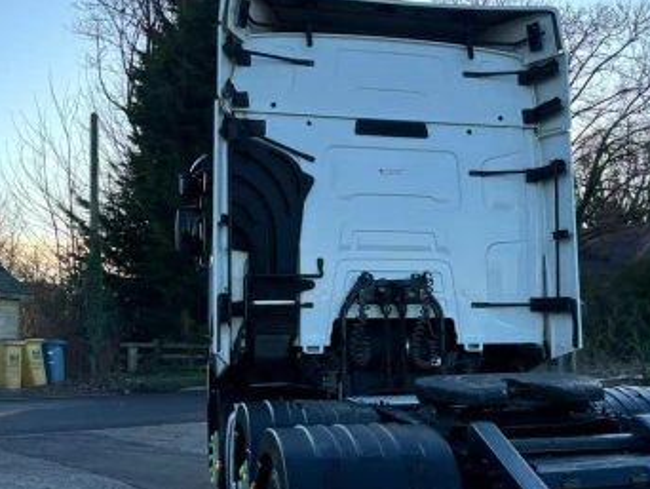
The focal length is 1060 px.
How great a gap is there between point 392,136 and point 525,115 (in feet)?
3.32

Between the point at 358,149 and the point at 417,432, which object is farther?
the point at 358,149

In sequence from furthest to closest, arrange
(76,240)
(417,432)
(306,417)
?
1. (76,240)
2. (306,417)
3. (417,432)

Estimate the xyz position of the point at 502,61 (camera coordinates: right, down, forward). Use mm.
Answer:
(1322, -1354, 7930)

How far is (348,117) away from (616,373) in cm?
1087

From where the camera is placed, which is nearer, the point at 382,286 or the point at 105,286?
the point at 382,286

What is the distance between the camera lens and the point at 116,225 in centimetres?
2961

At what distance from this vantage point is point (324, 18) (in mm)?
7963

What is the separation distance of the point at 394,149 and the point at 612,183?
3082 centimetres

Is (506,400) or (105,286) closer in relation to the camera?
(506,400)

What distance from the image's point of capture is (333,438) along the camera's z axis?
434cm

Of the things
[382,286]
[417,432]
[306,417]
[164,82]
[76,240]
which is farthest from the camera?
[76,240]

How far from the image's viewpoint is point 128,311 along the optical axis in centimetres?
2961

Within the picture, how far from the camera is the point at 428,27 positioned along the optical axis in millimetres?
7947

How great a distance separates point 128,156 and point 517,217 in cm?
2364

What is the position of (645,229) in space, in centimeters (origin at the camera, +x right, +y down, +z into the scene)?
(1236, -63, 4027)

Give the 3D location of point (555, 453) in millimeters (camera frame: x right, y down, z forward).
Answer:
(962, 872, 4332)

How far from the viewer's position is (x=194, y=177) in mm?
8345

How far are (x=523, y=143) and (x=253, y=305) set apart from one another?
2308mm

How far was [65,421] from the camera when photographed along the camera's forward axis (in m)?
18.7

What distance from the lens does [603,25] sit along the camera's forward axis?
37.0 metres

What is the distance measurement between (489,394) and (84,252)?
2656cm

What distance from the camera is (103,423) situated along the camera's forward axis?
723 inches
